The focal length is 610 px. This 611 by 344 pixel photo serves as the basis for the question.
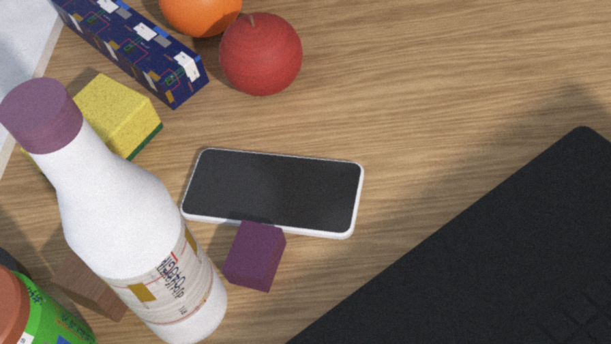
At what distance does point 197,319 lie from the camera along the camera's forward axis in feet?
1.348

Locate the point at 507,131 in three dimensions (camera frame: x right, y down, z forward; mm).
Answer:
(165, -33, 501)

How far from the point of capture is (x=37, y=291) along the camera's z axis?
0.370m

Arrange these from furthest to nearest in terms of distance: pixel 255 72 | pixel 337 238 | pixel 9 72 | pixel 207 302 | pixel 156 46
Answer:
1. pixel 9 72
2. pixel 156 46
3. pixel 255 72
4. pixel 337 238
5. pixel 207 302

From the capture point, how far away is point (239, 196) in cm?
49.0

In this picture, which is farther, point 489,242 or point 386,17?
point 386,17

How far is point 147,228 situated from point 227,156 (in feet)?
0.646

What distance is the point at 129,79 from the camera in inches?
23.31

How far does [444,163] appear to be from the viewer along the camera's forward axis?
1.613ft

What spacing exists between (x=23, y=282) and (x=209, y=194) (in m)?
0.165

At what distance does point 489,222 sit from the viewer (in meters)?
0.444

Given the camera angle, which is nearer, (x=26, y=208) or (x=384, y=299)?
(x=384, y=299)

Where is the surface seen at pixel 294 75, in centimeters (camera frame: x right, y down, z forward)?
(-1.0, -8.4, 53.0)

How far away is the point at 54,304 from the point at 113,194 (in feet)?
0.428

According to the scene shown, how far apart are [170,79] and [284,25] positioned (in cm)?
11.1

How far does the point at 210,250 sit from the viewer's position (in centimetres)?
47.5

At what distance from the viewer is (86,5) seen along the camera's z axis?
606 millimetres
